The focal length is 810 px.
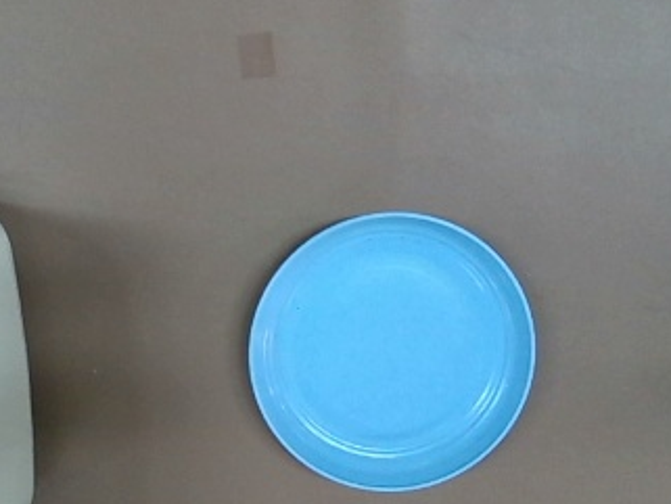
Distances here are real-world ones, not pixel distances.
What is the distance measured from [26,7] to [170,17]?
0.098 m

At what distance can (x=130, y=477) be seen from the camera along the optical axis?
583 mm

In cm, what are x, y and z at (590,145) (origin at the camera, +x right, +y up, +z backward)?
(17.6, 7.4, -58.1)

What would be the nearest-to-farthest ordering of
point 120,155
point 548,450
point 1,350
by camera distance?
point 1,350, point 120,155, point 548,450

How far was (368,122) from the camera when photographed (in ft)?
1.855

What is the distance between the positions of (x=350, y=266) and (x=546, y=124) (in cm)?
16.8

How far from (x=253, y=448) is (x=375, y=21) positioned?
314 millimetres

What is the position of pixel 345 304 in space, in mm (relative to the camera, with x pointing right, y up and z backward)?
(6, -37, -573)

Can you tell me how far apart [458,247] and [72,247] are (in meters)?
0.270

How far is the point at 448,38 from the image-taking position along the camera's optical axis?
0.563 metres

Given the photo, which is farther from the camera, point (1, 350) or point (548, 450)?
point (548, 450)

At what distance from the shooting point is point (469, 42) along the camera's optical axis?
56.4 centimetres

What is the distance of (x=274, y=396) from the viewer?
568mm

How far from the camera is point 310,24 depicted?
1.815 feet

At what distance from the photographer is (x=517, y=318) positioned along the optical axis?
575 millimetres

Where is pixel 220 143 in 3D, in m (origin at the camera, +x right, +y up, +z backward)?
(-0.080, 0.075, -0.558)

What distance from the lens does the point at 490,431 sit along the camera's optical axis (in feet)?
1.913

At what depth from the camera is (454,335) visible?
58.1cm

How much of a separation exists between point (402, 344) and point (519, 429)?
4.37 inches

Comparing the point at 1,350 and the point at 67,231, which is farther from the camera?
the point at 67,231

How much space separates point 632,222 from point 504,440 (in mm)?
181

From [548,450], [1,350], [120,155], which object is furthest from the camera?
[548,450]
